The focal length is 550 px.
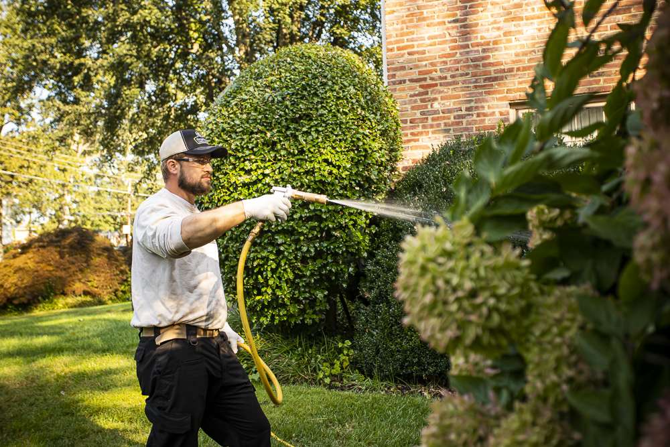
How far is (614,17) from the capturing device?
21.7 ft

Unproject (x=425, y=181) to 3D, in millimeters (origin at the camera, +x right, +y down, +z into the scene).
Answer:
(974, -449, 5922)

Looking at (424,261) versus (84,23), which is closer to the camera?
(424,261)

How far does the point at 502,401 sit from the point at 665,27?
0.53 metres

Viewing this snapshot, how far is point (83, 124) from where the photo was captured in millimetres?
17438

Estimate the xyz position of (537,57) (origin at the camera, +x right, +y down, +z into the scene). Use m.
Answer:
(2.48, -2.03, 6.74)

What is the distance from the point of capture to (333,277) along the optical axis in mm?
5828

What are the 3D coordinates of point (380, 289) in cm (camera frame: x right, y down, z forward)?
(47, 68, 564)

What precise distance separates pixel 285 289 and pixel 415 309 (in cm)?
498

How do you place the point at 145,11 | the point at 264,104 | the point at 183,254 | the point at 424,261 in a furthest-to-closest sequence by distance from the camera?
the point at 145,11 > the point at 264,104 > the point at 183,254 > the point at 424,261

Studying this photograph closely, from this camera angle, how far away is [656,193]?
57 cm

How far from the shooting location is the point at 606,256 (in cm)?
74

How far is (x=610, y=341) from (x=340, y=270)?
5133 mm

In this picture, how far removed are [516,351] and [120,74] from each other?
53.5 feet

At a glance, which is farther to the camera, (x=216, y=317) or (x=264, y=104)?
(x=264, y=104)

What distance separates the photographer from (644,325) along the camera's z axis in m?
0.62

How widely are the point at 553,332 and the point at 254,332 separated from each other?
6028 millimetres

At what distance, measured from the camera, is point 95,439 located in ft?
15.1

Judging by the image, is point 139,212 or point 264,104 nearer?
point 139,212

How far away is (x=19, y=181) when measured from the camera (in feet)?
92.9

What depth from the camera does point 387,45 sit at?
7.19 meters

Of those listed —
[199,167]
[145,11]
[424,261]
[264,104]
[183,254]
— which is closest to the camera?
[424,261]

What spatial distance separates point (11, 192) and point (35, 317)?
18.5 metres
